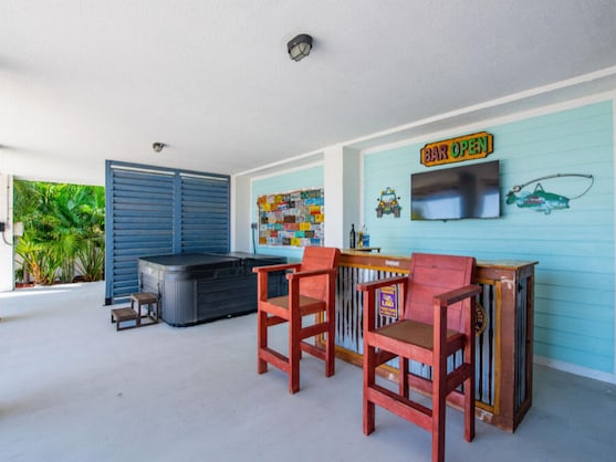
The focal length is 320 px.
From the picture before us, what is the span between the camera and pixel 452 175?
137 inches

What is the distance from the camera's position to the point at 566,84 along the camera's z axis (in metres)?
2.51

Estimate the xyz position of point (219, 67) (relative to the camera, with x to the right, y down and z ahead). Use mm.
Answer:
(-661, -1226, 2425)

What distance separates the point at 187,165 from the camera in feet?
19.6

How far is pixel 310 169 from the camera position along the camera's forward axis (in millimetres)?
5513

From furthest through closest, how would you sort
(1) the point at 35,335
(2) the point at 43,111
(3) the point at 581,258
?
(1) the point at 35,335, (2) the point at 43,111, (3) the point at 581,258

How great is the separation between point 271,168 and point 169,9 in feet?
13.8

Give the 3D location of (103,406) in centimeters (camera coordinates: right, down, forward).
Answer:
(-145, 124, 231)

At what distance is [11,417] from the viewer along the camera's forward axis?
220cm

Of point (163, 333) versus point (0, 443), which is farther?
point (163, 333)

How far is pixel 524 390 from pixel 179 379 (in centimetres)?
263

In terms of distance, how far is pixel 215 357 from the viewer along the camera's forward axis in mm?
3160

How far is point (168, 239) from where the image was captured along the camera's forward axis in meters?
6.15

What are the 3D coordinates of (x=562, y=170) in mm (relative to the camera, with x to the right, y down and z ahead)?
(2309, -547, 2833)

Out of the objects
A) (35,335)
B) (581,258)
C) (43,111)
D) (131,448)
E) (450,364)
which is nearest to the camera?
(131,448)

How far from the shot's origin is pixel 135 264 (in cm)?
572

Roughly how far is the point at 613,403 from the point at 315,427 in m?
2.16

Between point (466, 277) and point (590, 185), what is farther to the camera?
point (590, 185)

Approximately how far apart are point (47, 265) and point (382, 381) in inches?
321

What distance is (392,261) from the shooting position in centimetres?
263

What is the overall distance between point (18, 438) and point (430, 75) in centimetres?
371

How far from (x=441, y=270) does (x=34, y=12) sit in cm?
284
